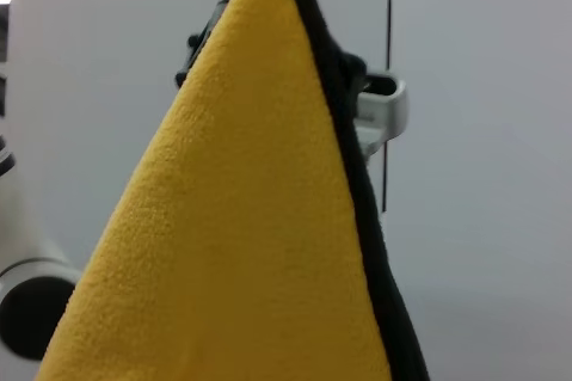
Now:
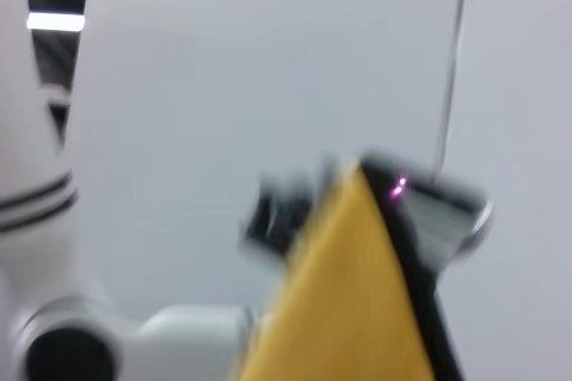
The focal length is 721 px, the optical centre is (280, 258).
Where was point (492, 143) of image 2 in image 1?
[453, 69]
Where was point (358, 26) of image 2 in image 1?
out of view
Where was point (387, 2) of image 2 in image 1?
out of view
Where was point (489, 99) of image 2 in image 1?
[446, 23]
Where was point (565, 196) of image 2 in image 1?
[530, 117]
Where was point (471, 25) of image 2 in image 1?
out of view
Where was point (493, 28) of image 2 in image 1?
out of view
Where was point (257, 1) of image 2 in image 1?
out of view
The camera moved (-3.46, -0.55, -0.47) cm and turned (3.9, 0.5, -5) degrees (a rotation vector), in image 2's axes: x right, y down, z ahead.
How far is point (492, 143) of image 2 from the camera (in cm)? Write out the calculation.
In image 1: (453, 69)
Lens distortion: small
Corrected for the turn = (453, 69) rotated by (-3.9, -0.5, 5) degrees = (457, 136)
Shift in x = 457 - 492 = -35 px
Pixels from centre = 457 - 280 = 177 px
Depth = (focal length * move right - pixels from centre * move ahead) / shift = (721 * (-3.46) - 177 * (-0.47)) / (-35) = (-2494.66 - (-83.19)) / (-35) = -2411.47 / (-35) = 68.9 cm
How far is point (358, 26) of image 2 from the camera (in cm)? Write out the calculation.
In image 1: out of view, so can't triangulate
Depth by eye ~ 72.5 cm
